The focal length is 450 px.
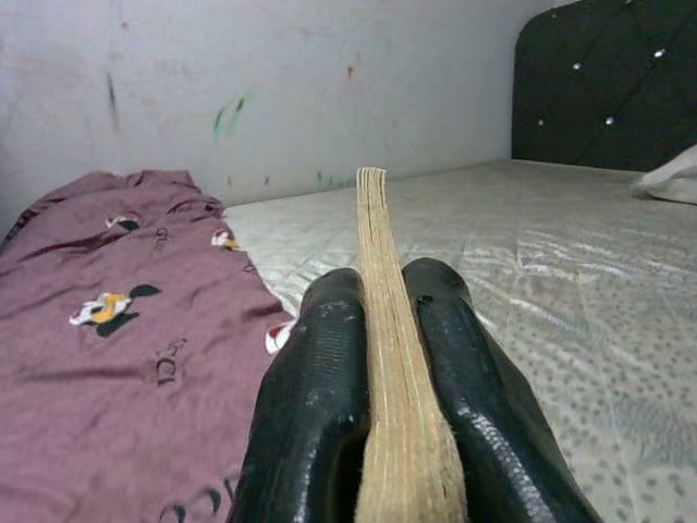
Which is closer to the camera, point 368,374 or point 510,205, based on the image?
point 368,374

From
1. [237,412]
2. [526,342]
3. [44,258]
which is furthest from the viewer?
[44,258]

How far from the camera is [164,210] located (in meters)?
1.097

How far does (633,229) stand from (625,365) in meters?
0.509

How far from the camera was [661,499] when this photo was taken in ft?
1.023

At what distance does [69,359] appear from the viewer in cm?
53.8

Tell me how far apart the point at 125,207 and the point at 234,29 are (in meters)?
0.609

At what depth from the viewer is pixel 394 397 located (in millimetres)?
63

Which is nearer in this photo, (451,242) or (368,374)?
(368,374)

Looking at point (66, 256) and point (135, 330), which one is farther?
point (66, 256)

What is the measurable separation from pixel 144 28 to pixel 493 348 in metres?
1.403

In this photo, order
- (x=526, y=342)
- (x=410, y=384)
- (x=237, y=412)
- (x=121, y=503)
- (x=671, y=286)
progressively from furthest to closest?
(x=671, y=286)
(x=526, y=342)
(x=237, y=412)
(x=121, y=503)
(x=410, y=384)

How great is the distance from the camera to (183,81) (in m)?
1.251

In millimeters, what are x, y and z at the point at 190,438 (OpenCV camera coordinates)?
(-139, 153, 380)

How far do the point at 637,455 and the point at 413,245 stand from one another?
56.5cm

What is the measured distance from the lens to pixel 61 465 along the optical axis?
1.196 feet

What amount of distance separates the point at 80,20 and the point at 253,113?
479 millimetres

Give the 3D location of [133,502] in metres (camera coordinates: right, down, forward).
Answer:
(-0.157, 0.174, 0.317)

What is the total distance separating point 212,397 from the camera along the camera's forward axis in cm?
43.2

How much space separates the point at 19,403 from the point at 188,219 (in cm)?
65.9

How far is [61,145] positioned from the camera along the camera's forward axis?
1161mm

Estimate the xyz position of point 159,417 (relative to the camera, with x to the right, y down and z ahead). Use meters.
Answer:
(-0.181, 0.148, 0.416)

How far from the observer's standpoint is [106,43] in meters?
1.152
